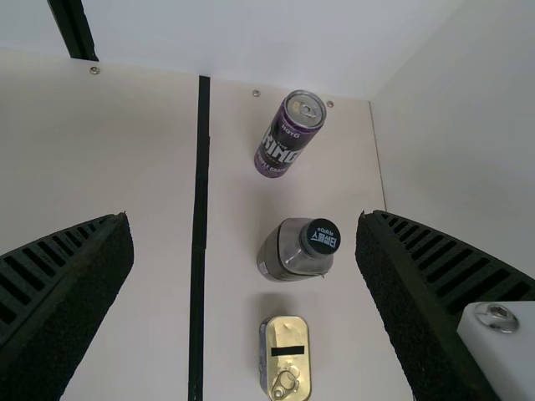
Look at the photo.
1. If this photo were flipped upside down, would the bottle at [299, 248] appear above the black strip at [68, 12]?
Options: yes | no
yes
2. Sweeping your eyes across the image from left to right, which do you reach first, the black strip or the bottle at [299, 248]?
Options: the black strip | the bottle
the black strip
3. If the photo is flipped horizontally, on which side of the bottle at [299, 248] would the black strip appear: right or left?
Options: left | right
right
